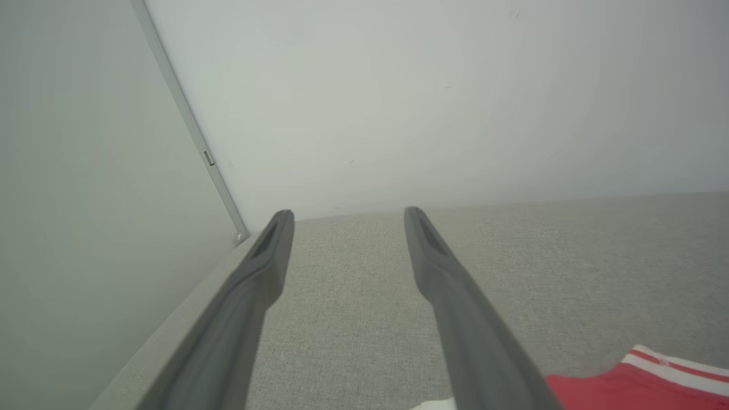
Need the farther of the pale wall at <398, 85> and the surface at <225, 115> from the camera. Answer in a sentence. Of the pale wall at <398, 85> and the surface at <225, 115>, the one farther from the camera is the surface at <225, 115>.
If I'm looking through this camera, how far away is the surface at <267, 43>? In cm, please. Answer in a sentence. The estimated depth of the surface at <267, 43> from the camera is 53.5 cm.
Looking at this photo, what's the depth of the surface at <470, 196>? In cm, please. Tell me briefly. The surface at <470, 196> is at a depth of 58.3 cm.
